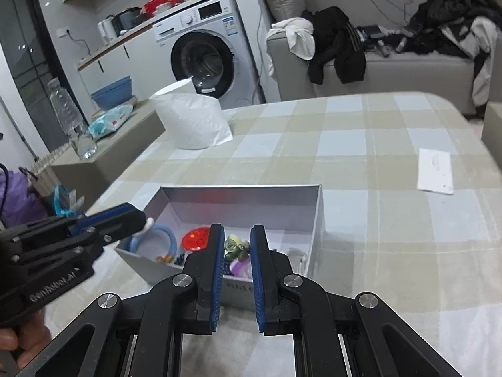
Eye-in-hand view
**Toward the white paper @ column 194, row 122 in the image: is the grey box @ column 289, row 212 moved up or down?**
Up.

**Based on the photo, is the white paper @ column 194, row 122 too wide to grip with fingers that open to 70 millimetres? Return a boolean.**
True

**Horizontally in the photo, is the path from the white paper @ column 194, row 122 to the grey box @ column 289, row 212 to the right or to the left?**
Right.

**To reach the white paper @ column 194, row 122, which is stationary, would the grey box @ column 289, row 212 move closer to the camera or farther from the camera?**
Farther.

